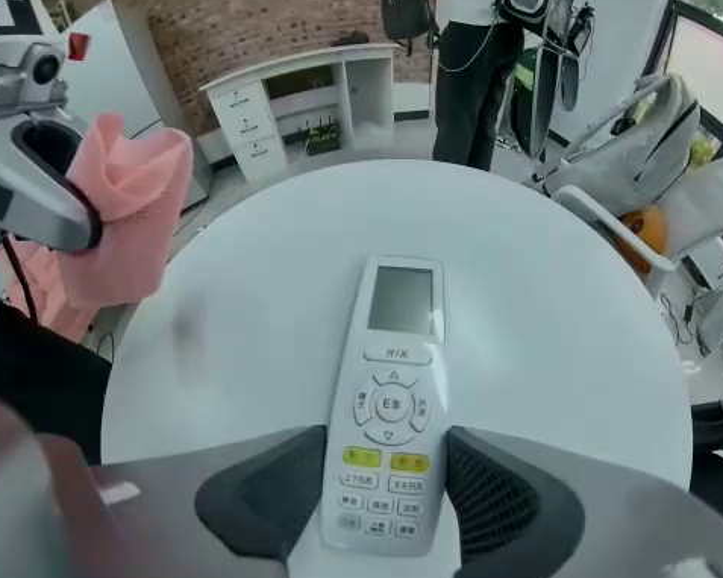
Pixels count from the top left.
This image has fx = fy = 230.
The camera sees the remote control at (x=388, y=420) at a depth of 97 mm.
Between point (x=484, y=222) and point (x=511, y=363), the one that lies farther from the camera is point (x=484, y=222).
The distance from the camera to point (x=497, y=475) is 55 mm.
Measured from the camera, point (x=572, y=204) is 344 mm away.
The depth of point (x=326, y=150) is 1698 mm.
